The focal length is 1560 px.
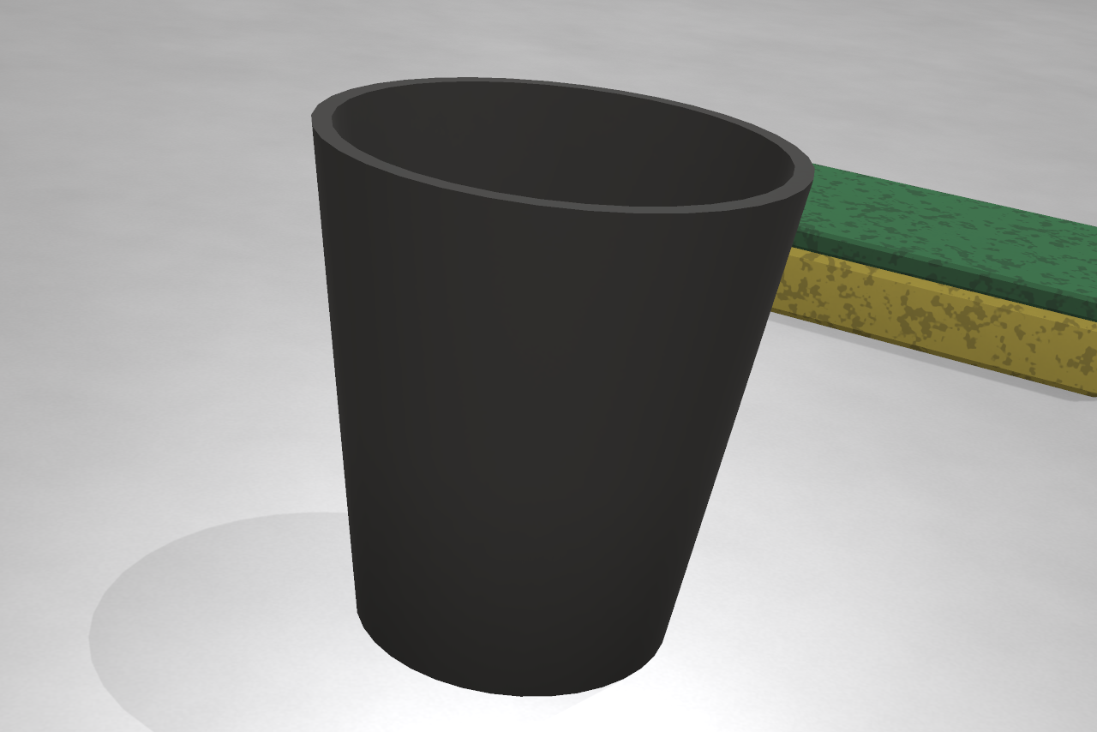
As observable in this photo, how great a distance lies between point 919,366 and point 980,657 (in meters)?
0.137

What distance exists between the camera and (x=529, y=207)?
0.201 m

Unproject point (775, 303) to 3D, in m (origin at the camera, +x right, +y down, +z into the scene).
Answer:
(0.061, -0.017, 0.417)

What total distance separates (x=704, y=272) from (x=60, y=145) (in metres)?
0.339

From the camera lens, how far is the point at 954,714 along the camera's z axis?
25.1cm

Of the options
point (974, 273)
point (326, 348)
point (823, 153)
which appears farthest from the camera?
point (823, 153)

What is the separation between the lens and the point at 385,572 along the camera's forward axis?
242 mm

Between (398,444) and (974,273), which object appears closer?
(398,444)

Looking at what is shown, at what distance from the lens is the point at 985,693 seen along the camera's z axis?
0.258m

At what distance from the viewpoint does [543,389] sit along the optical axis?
215 mm

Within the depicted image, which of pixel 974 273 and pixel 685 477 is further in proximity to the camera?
pixel 974 273

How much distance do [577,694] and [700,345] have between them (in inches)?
2.47

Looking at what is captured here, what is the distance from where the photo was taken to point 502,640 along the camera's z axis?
237 millimetres

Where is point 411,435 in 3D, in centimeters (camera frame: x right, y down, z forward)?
(-2.0, 1.0, 22.5)

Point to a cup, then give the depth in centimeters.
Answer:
[539,359], 21.2 centimeters

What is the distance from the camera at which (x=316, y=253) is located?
0.426 metres

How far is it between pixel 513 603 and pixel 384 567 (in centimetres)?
2.2

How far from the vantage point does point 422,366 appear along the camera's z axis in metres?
0.218
